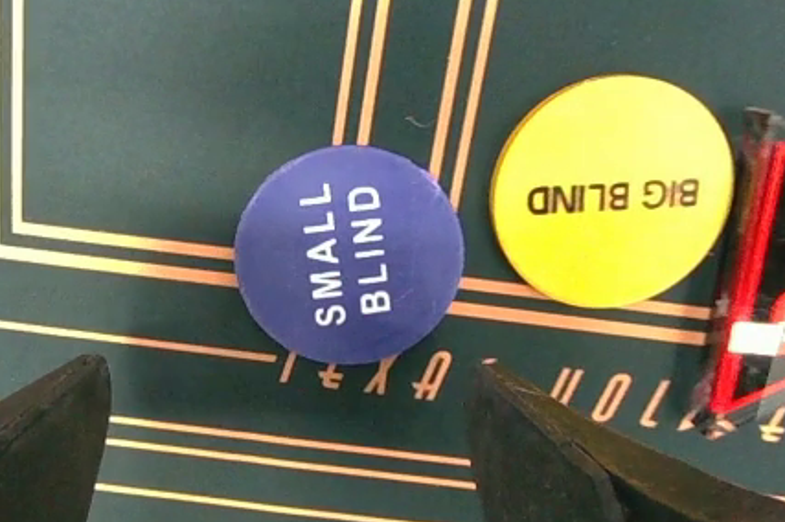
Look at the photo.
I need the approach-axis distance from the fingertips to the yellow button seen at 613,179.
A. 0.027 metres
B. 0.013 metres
A
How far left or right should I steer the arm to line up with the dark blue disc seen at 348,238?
Right 0.013 metres
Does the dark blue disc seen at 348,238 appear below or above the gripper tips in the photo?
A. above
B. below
A
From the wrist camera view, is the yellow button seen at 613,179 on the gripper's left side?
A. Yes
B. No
B
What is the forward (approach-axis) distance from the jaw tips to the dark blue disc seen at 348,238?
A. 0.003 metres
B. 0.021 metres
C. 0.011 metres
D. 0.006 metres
B
